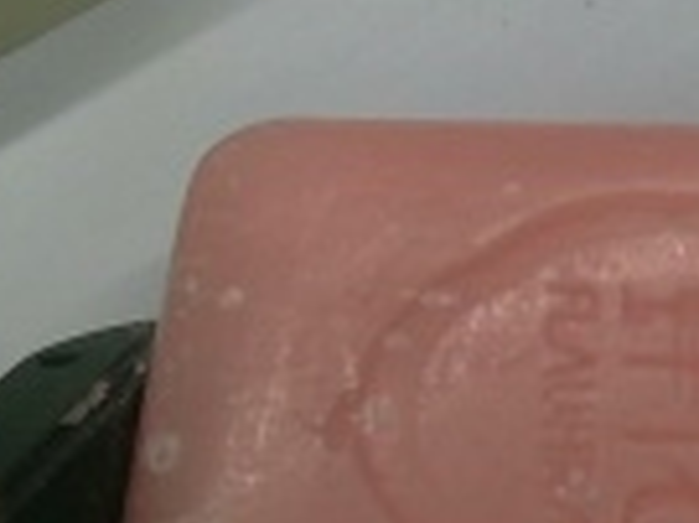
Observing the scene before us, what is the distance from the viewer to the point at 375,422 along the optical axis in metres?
0.07

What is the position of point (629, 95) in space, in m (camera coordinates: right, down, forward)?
(0.030, -0.018, 0.119)

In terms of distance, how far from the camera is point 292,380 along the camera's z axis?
0.07 meters

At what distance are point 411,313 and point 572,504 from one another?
1.7cm

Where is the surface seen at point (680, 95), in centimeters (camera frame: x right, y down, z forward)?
(3.6, -1.8, 11.8)

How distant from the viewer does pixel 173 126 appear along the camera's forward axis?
0.416ft

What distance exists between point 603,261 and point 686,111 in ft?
0.16

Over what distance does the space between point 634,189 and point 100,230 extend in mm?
65

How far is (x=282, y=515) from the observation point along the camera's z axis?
7.2 centimetres

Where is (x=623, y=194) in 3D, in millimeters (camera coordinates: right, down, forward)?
(19, -5, 76)

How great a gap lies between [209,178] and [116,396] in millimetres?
17

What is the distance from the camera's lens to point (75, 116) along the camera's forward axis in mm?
130

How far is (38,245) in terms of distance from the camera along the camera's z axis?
0.12 metres

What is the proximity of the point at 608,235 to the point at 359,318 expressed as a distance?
1.8cm

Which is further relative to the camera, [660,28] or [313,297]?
[660,28]

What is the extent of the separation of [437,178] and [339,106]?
0.05 metres

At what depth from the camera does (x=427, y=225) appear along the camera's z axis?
0.254ft

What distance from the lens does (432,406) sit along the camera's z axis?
0.07 m

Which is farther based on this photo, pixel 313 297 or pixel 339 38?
pixel 339 38

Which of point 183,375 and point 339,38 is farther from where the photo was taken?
point 339,38

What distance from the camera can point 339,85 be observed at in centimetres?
12.6
